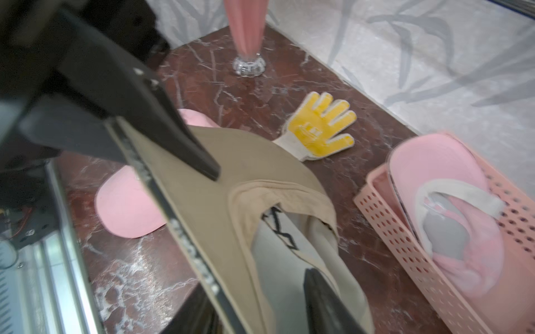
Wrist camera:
Q1. If I jog the gripper right, will it be heading toward the pink baseball cap @ x=129, y=212?
A1. No

Q2. Looking at this image, if the gripper moves 900 mm forward, will the fingertips travel beyond the yellow glove?
A2. Yes

Q3. To line up with the pink basket @ x=469, y=313, should the gripper head left or head right?
A3. right

Q4. To reach where the pink basket @ x=469, y=313 sits, must the yellow glove move closer to the camera or farther from the camera?
A4. closer

